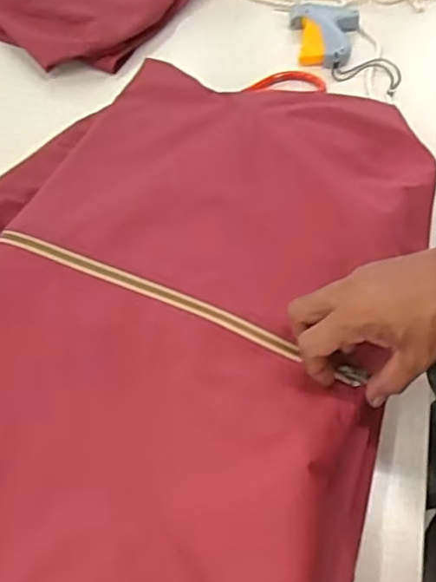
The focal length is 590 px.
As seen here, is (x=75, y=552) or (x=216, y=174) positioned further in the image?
(x=216, y=174)

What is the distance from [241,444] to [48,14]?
2.106ft

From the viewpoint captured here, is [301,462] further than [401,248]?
No

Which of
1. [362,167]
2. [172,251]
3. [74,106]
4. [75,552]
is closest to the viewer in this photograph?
[75,552]

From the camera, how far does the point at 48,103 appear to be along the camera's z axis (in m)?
0.746

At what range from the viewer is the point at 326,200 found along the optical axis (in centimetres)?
53.7

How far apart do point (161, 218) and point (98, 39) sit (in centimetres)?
37.7

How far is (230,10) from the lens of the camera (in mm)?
841

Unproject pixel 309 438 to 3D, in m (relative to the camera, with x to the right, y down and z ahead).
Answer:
(0.064, 0.102, 0.416)

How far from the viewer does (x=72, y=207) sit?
522 mm

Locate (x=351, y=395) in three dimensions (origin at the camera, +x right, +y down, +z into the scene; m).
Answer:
(0.100, 0.077, 0.444)

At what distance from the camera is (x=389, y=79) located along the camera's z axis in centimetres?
74.7

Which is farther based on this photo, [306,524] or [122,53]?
[122,53]

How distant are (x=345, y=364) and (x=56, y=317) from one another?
0.229 metres

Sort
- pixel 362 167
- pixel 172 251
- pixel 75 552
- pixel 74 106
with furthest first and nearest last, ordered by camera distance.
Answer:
1. pixel 74 106
2. pixel 362 167
3. pixel 172 251
4. pixel 75 552

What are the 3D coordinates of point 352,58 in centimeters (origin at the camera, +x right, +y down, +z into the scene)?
(17.9, -30.9, 76.0)

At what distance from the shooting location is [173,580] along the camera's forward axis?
368 mm

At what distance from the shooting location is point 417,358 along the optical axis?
1.332 ft

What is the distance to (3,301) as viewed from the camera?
1.556 ft

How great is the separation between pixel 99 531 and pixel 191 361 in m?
0.131

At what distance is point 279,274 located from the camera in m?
0.503

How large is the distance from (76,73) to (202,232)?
375 mm

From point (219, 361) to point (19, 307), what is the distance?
163 mm
